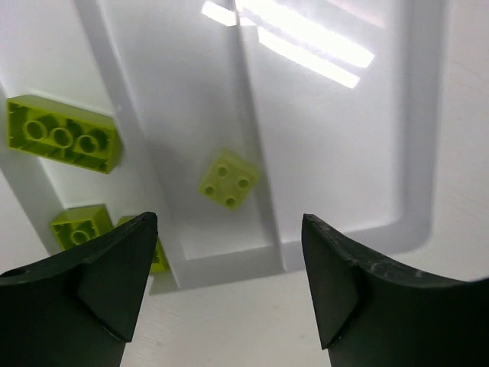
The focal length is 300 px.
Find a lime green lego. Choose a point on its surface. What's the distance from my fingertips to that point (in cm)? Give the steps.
Where the fingertips would meet: pixel (227, 220), depth ≈ 14.9 cm
Lime green lego: pixel (58, 131), depth ≈ 18.6 cm
Forward = object depth − fingertip depth = 18.6 − 14.9 = 3.7 cm
Right of the fingertips ≈ -10.7 cm
Down from the fingertips ≈ -5.1 cm
Straight-line distance = √(forward² + right² + down²) = √(3.7² + (-10.7)² + (-5.1)²) = 12.4 cm
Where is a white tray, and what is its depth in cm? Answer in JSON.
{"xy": [194, 86], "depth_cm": 19.3}
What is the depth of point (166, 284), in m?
0.23
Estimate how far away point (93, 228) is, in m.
0.21
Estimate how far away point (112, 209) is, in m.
0.23
